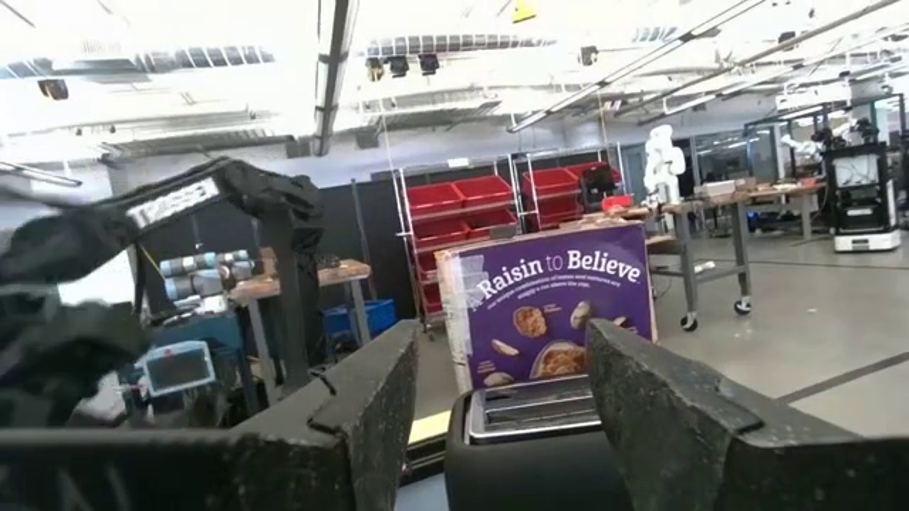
Is the box at pixel 529,284 on the left or right of the gripper as seen in the photo? Tell me briefly.
With respect to the fingers, the box at pixel 529,284 is located on the right.
If I'm looking through this camera, how far away is the box at pixel 529,284? Tell me briefly.
Looking through the camera, the box at pixel 529,284 is about 0.451 m away.
